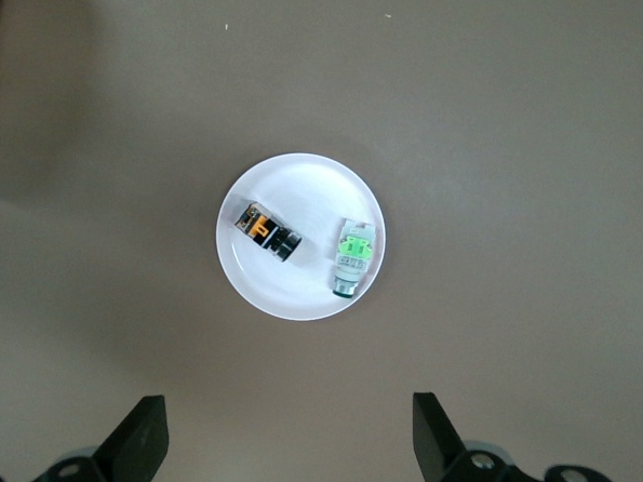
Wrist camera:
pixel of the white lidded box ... White lidded box not found.
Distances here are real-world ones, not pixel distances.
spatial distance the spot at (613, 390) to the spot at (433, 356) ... 215 mm.
